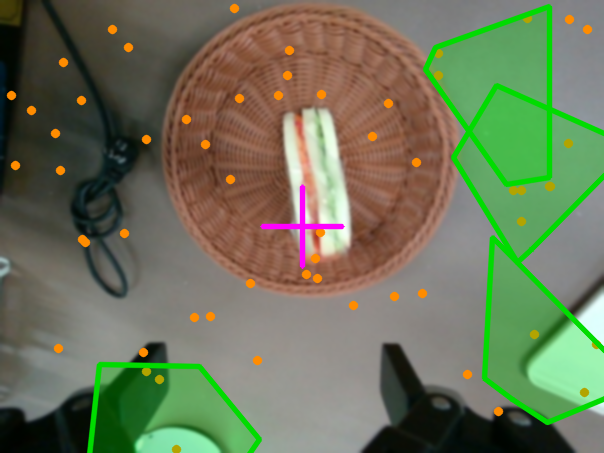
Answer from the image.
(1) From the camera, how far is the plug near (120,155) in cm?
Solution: 39.5
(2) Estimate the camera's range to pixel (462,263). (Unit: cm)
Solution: 45.5
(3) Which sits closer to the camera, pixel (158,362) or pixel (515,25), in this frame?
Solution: pixel (158,362)
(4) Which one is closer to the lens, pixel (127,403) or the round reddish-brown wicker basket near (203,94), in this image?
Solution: pixel (127,403)
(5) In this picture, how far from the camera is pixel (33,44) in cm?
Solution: 38.3
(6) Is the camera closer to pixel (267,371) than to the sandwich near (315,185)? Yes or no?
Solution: no
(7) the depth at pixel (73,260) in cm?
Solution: 49.4
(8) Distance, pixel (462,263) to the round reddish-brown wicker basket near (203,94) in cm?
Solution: 35.8
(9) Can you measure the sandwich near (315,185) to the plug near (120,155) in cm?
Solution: 22.3
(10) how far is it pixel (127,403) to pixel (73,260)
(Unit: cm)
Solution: 45.9
